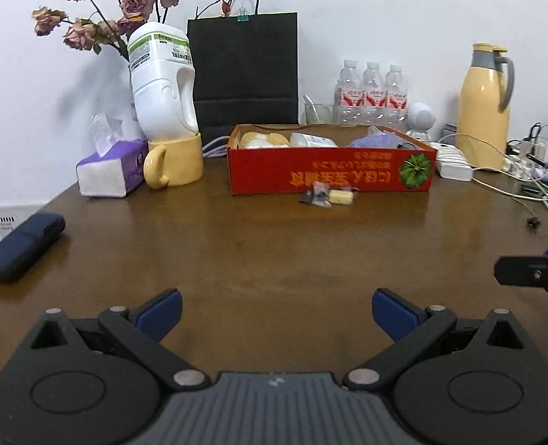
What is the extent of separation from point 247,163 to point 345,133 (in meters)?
0.299

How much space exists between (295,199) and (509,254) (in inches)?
11.71

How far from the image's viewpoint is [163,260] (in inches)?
11.37

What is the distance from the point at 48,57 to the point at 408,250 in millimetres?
1051

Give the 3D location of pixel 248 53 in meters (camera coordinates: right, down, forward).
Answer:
(-0.056, -0.367, 0.574)

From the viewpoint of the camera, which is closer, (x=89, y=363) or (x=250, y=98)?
(x=89, y=363)

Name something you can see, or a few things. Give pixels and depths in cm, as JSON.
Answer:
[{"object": "brown wooden desk", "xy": [279, 253], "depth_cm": 29.9}, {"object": "green-banded label", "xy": [150, 50], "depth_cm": 39.2}, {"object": "red cardboard box", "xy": [331, 173], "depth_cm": 42.5}]

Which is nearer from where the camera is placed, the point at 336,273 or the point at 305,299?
the point at 305,299

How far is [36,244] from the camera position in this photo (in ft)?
0.882

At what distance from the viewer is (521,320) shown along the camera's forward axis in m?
0.183

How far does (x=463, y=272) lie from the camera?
0.254m

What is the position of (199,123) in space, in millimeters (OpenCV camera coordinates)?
(-170, -224, 637)

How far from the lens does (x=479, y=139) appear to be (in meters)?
0.551

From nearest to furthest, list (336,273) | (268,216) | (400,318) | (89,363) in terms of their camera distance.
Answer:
1. (89,363)
2. (400,318)
3. (336,273)
4. (268,216)

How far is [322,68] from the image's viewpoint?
2.248 ft

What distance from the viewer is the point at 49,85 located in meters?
0.658

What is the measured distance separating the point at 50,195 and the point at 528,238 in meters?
1.259

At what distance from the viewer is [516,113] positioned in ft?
2.295
